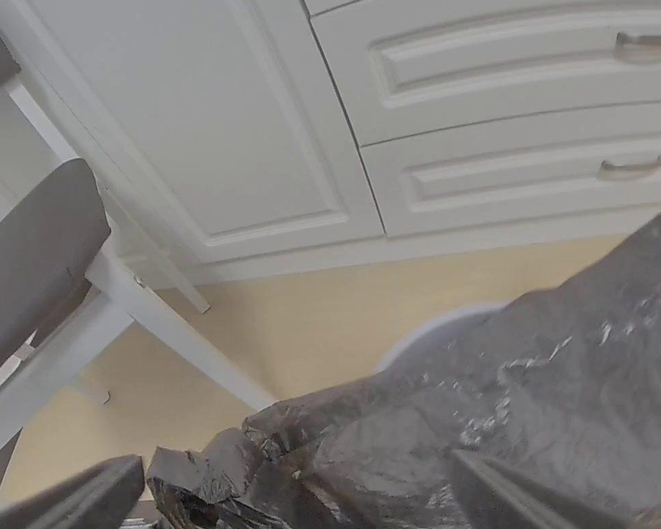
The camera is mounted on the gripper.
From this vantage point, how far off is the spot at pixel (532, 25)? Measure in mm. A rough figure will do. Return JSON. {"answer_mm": 324}
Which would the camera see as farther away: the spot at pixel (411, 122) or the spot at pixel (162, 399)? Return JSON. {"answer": "spot at pixel (162, 399)"}
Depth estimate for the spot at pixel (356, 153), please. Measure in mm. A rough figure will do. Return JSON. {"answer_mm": 492}
